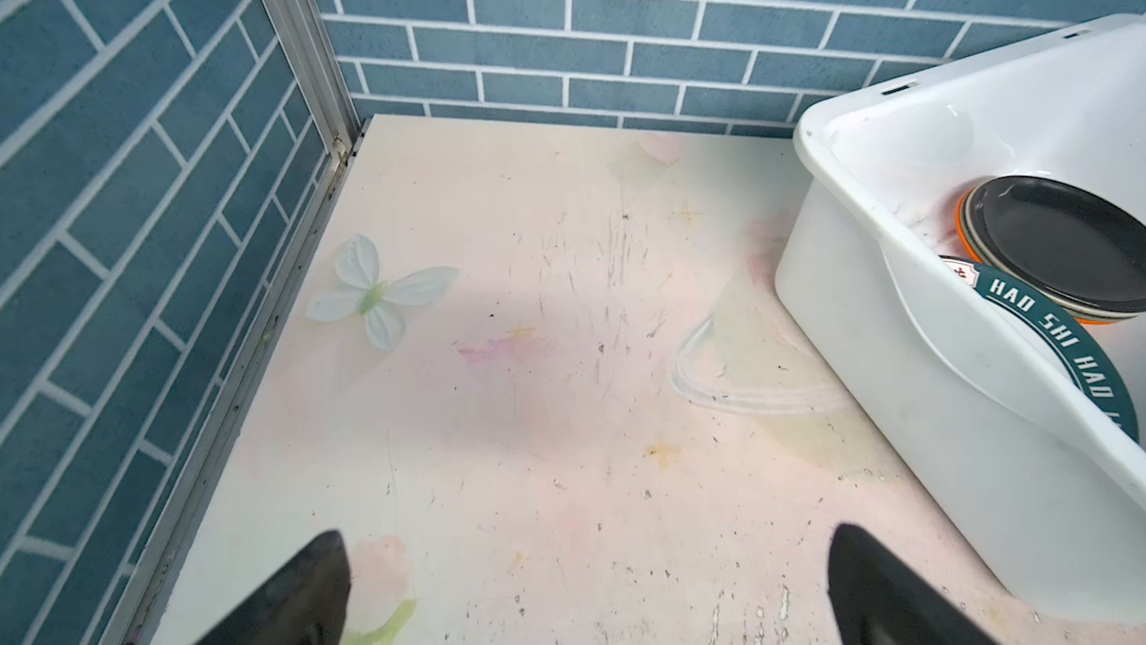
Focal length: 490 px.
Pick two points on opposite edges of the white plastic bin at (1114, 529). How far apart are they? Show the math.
True span ≈ 38.6 cm
Opposite edges: (1038, 37), (1038, 609)
Apparent span = 609 − 37 = 572 px
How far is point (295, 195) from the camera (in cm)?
49.4
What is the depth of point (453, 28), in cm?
46.7
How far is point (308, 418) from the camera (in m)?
0.342
